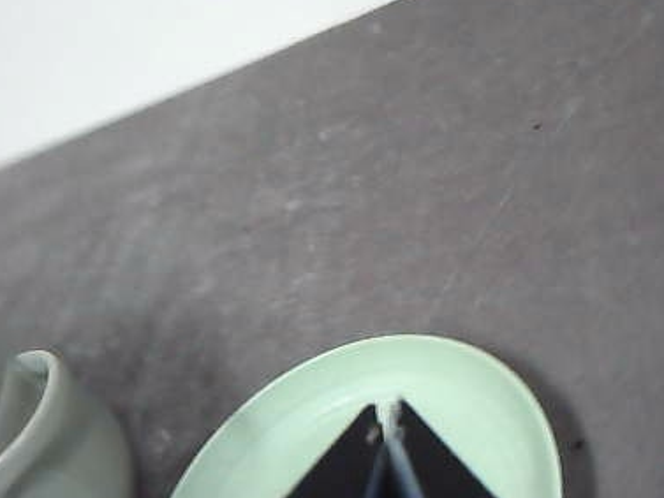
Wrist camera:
How far is the plate at pixel (488, 414) from where the picture was taken?
0.362 metres from the camera.
In the actual world, the plate at pixel (488, 414) is how far from the surface at (589, 435)?
It comes to 0.046 metres.
what is distance of the surface at (88, 152) to the camera
The depth is 0.862 metres.
The surface at (606, 199) or the surface at (654, 424): which one is nearer the camera?
The surface at (654, 424), by the look of it.
How far back from the surface at (589, 435) is the surface at (277, 453) along the optical axis?
0.072 metres farther.
